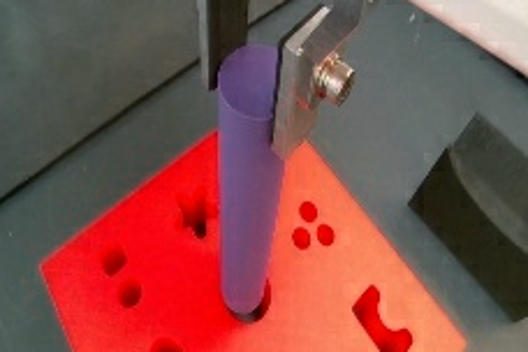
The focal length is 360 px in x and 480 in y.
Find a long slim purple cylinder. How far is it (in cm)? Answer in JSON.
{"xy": [251, 174], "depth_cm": 15.6}
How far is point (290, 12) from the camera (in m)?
0.481
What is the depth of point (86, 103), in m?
0.372
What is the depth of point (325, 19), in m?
0.115
